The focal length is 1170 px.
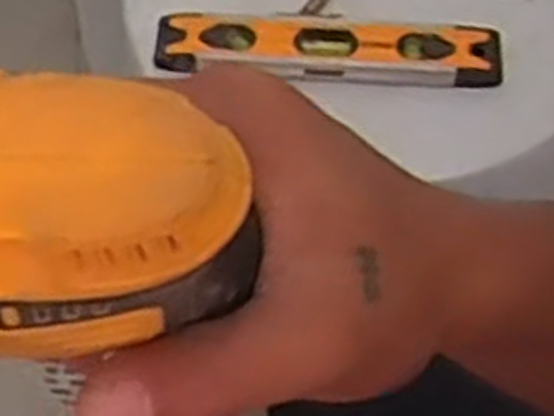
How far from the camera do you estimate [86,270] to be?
0.228 meters

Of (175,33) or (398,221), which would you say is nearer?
(398,221)

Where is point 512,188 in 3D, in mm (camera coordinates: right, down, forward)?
(146, -12, 748)

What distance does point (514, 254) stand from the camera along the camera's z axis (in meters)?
0.348

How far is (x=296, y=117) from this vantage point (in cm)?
29.6

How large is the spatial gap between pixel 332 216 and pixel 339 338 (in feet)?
0.098

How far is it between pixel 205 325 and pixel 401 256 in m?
0.055

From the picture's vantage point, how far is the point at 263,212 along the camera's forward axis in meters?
0.286

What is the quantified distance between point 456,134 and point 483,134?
0.055 feet

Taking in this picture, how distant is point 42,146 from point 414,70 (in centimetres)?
55.4

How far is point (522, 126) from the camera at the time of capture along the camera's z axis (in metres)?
0.750

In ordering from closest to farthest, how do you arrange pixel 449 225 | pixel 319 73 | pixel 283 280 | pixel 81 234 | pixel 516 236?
pixel 81 234 → pixel 283 280 → pixel 449 225 → pixel 516 236 → pixel 319 73

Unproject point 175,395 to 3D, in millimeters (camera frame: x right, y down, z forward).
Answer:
(-23, 42, 264)

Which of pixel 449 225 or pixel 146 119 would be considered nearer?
pixel 146 119

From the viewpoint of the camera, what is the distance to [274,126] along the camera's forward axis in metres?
0.292

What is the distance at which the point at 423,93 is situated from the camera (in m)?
0.756

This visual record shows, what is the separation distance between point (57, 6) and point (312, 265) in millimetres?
1120

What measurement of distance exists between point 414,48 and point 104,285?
0.557 m

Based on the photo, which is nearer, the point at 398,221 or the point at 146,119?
the point at 146,119

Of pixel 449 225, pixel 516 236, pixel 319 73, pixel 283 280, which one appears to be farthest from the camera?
pixel 319 73

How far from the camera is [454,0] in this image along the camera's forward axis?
79.3 cm

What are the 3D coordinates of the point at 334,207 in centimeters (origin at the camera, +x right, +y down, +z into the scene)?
(1.4, 0.0, 29.0)

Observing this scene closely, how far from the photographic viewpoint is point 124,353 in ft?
0.861
